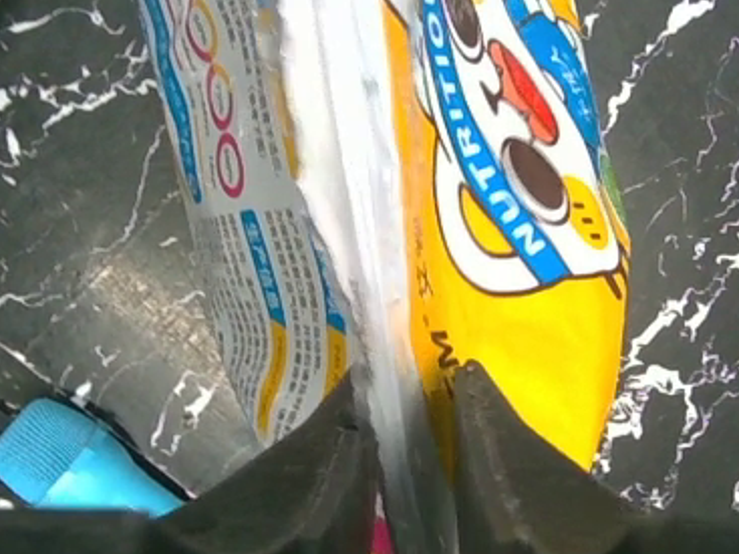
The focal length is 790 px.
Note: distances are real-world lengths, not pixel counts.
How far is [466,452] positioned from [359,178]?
51mm

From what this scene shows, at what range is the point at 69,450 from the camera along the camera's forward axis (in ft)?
1.216

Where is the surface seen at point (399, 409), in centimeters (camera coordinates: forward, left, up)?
(13.3, -0.5, -2.2)

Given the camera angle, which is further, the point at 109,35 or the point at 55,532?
the point at 109,35

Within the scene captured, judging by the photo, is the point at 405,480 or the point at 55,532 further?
the point at 405,480

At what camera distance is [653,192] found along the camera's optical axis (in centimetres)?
41.4

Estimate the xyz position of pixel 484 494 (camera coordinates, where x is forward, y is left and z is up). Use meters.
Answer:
(0.087, -0.013, -0.024)

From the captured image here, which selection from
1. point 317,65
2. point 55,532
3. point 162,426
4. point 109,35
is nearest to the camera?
point 55,532

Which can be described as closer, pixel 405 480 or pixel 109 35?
pixel 405 480

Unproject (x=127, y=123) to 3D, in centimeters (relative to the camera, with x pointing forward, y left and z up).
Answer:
(38.4, 11.5, 7.3)

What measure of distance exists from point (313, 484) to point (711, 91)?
1.291ft

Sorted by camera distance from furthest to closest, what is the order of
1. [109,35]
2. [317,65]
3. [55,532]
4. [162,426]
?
[162,426]
[109,35]
[317,65]
[55,532]

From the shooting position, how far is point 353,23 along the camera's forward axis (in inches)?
5.10

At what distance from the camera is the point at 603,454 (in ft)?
1.411

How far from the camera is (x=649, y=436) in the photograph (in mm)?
432

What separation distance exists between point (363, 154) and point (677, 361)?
13.73 inches

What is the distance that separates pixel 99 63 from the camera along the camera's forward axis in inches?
14.95

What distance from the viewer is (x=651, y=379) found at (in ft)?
1.403

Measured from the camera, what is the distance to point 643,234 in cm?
41.7

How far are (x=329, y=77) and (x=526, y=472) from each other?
0.234ft

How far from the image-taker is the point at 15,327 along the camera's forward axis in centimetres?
39.2

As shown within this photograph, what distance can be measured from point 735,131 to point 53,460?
381 mm

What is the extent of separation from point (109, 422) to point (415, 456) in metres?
0.304
